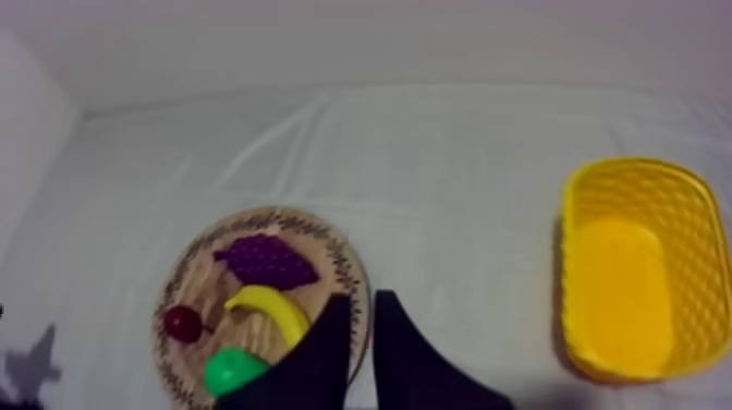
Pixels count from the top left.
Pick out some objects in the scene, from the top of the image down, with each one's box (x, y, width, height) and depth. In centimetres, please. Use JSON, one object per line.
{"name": "yellow plastic basket", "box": [562, 157, 170, 226], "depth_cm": 40.2}
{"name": "round wooden plate", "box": [152, 207, 218, 203], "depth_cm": 52.2}
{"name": "purple toy grapes", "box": [213, 234, 105, 56], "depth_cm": 46.4}
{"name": "yellow toy banana", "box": [224, 285, 85, 63], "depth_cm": 43.5}
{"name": "red toy cherry", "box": [163, 305, 43, 38], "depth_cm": 46.2}
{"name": "green toy fruit", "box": [205, 348, 64, 50], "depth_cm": 39.9}

